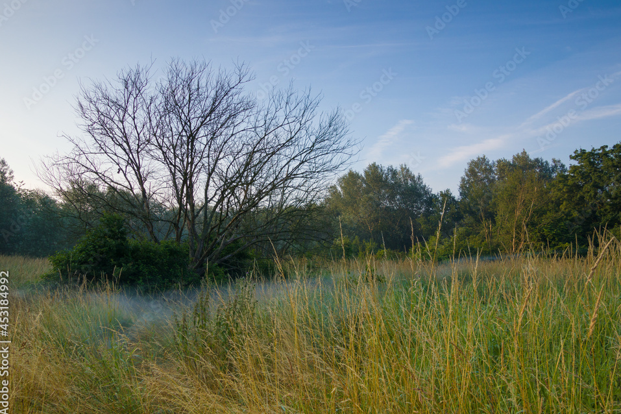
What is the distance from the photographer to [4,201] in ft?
73.9

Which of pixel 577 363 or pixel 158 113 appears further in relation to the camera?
pixel 158 113

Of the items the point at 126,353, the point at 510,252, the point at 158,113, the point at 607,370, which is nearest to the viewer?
the point at 607,370

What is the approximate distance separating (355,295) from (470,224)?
87.9ft

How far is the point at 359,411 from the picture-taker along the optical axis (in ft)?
7.02

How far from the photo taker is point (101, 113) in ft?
34.4

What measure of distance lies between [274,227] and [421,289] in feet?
29.2

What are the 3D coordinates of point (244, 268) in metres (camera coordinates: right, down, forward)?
(-2.16, 2.04, 11.38)

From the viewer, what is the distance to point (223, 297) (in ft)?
21.7

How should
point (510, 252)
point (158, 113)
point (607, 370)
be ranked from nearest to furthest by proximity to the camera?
point (607, 370) < point (158, 113) < point (510, 252)

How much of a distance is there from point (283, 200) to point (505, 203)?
1605 centimetres

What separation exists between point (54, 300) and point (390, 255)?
1337cm

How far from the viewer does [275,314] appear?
4.11 m

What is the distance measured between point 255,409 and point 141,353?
86.5 inches

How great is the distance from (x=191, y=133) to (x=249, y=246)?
4.02 metres

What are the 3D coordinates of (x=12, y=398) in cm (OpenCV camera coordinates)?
(-256, 165, 299)

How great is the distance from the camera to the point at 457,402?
208cm

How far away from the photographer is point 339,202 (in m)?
34.5

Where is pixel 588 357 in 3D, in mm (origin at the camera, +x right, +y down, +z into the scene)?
(1811, 978, 2225)

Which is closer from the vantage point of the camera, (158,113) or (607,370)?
(607,370)

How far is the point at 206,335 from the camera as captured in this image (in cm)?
380

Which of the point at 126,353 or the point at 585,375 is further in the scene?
the point at 126,353

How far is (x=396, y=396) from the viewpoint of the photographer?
6.72ft
